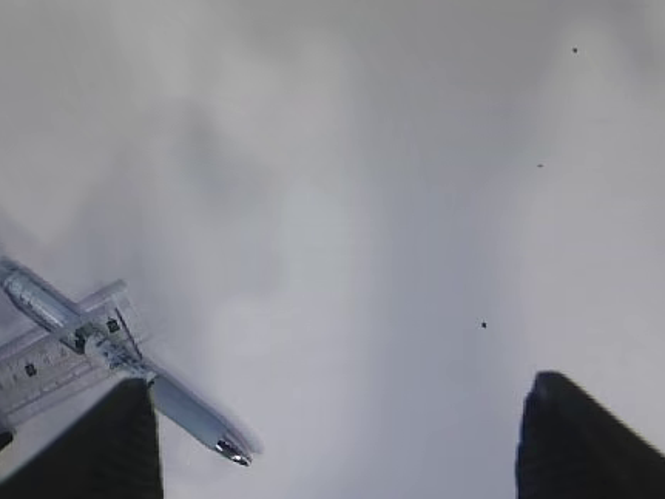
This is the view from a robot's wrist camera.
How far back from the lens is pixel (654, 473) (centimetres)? 8.7 cm
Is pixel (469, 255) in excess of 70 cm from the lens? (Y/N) N
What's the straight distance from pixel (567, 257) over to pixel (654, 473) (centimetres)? 20.2 cm
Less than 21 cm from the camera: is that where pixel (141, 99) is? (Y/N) N
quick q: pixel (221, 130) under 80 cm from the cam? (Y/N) Y
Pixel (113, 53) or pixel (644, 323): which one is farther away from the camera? pixel (113, 53)
